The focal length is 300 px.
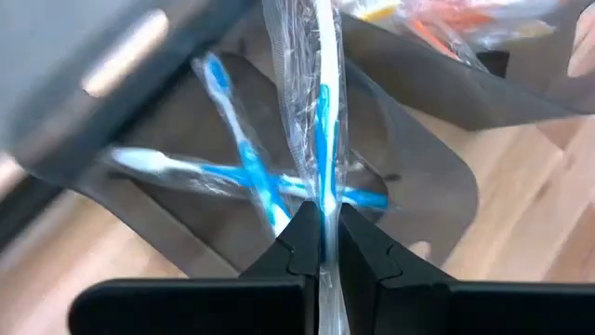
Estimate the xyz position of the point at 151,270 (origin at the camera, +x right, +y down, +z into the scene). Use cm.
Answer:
(-10.2, 6.8, 20.5)

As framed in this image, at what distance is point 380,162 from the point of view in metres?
0.235

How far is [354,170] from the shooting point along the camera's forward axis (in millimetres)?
230

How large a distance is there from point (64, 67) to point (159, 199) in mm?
98

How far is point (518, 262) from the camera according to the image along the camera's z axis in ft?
0.801

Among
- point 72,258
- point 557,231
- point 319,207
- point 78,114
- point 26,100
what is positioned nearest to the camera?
point 319,207

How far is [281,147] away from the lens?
222 mm

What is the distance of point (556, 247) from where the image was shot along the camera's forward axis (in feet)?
0.822

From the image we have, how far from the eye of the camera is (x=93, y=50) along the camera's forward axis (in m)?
0.140

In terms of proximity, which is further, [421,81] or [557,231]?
[557,231]

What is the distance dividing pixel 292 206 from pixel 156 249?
0.098 meters

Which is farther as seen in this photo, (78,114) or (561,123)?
(561,123)

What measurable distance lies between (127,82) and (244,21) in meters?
0.098

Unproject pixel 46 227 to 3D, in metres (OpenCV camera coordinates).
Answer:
(-0.169, 0.038, 0.198)

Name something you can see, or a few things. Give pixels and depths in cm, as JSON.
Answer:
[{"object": "white-and-blue toothbrush", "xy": [323, 121], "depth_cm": 10.8}]

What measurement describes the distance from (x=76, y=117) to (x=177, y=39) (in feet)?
0.234

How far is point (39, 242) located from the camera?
0.196 m

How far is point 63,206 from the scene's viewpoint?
0.200 metres
